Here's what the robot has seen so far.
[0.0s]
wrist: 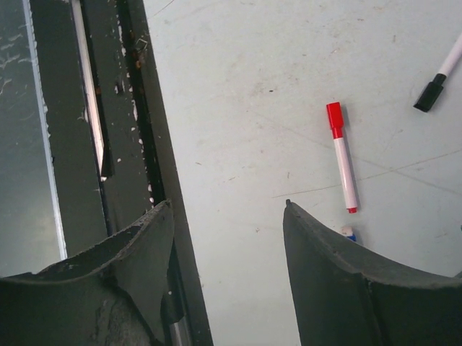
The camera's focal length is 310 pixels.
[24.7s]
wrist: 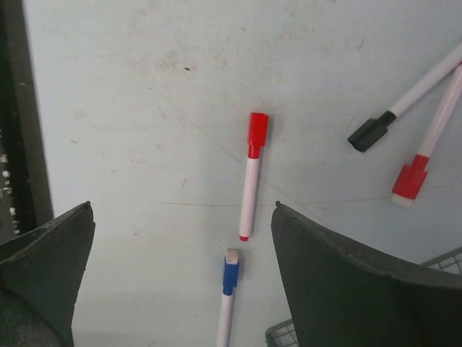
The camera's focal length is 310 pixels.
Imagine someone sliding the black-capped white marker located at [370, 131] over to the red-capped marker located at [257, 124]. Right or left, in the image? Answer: left
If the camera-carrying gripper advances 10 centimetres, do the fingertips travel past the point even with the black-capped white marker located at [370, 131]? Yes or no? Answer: yes
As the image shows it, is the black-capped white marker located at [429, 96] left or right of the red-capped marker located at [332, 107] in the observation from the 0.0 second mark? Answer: right
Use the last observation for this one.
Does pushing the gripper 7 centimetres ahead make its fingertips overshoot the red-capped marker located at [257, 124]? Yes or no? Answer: no
